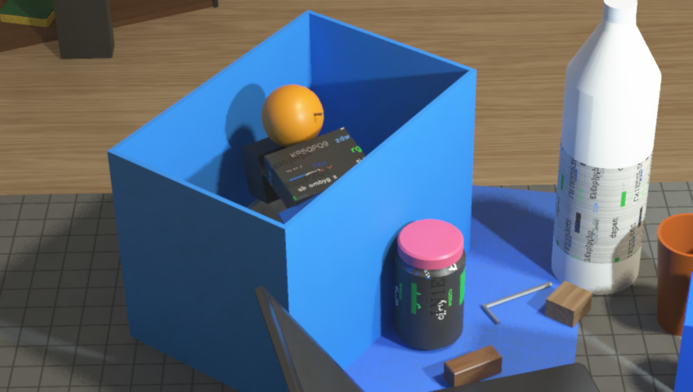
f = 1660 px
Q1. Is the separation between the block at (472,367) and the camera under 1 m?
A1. nope

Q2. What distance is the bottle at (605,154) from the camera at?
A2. 1.55 m

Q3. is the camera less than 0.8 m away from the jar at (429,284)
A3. nope

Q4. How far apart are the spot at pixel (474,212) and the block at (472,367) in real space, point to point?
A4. 0.27 m

